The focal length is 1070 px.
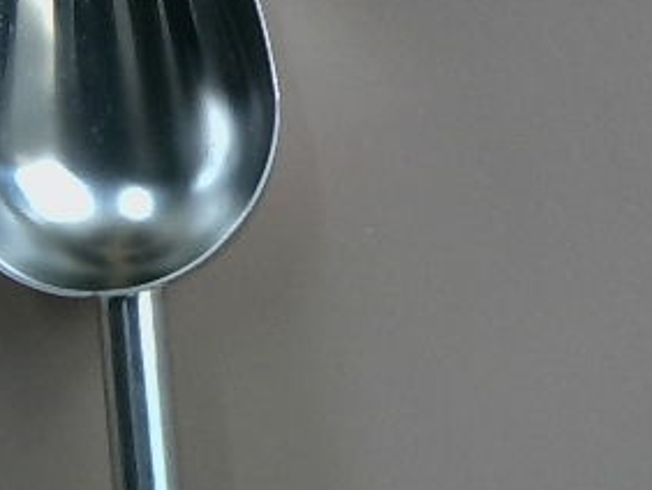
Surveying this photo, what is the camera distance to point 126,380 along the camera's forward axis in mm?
292

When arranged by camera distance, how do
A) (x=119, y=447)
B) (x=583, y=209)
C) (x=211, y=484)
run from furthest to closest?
(x=211, y=484) > (x=583, y=209) > (x=119, y=447)

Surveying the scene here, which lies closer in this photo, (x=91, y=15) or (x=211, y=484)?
(x=91, y=15)

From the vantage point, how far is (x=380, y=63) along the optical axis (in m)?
0.318

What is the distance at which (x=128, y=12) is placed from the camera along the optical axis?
1.009 feet

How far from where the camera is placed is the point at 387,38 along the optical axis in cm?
31.6

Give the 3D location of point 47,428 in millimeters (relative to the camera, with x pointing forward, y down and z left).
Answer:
(348, 57, 88)

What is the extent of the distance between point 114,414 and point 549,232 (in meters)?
0.135

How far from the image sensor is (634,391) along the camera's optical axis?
0.323 meters

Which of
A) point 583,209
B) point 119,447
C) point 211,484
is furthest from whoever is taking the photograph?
point 211,484

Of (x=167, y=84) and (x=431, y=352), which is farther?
(x=431, y=352)

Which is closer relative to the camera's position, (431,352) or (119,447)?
(119,447)

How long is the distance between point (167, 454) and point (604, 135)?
0.506 ft

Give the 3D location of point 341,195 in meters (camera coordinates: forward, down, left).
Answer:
(0.325, -0.015, -0.005)

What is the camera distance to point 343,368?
0.333m

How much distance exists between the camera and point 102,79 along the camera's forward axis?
308 millimetres

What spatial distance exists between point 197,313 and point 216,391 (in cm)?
2.5

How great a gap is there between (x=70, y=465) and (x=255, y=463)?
0.194 feet

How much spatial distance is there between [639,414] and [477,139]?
9.6 centimetres

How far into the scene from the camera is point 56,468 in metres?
0.349

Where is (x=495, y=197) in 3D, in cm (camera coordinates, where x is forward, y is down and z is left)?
(32.0, -1.4, -5.1)

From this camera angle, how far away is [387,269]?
0.327m
